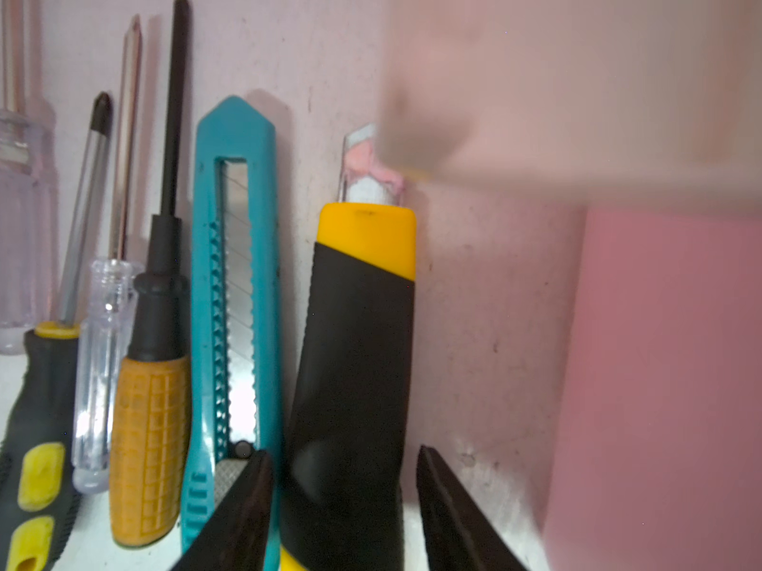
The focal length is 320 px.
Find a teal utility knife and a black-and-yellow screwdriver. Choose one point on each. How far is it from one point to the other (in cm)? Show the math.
Teal utility knife: pixel (235, 353), depth ≈ 10.4 cm
Black-and-yellow screwdriver: pixel (29, 502), depth ≈ 10.2 cm
Offset across the image ≈ 7.9 cm
Depth offset = 10.4 - 10.2 = 0.2 cm
Total distance = √(offset across the image² + depth offset²) = √(7.9² + 0.2²) = 7.9 cm
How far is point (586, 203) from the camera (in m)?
0.093
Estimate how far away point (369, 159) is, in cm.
10.0
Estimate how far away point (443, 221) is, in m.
0.099
